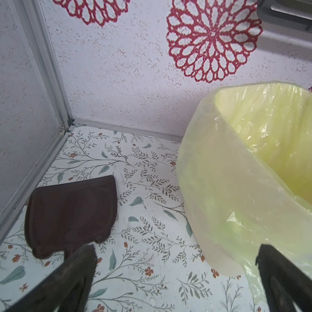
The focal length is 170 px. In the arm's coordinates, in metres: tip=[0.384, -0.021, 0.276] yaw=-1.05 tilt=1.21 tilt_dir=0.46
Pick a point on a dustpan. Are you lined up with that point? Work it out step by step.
Dustpan: pixel (71, 213)
Going straight down, the gripper lands at: (148, 303)
Error right in the picture ≈ -0.169 m
Error up in the picture ≈ 0.135 m
Picture right, in the arm's axes = (cos(yaw), sin(yaw)) = (cos(-1.05), sin(-1.05)) = (0.498, -0.867)
Picture up, in the arm's axes = (-sin(yaw), cos(yaw)) = (0.867, 0.498)
Move = error right × picture right + error up × picture up = -0.169 × (0.498, -0.867) + 0.135 × (0.867, 0.498) = (0.033, 0.214) m
Target = tip + move = (0.384, -0.021) + (0.033, 0.214) = (0.417, 0.193) m
Distance to move = √(0.033² + 0.214²) = 0.217 m
Lined up (within 0.02 m)? 0.217 ≥ 0.02, so no
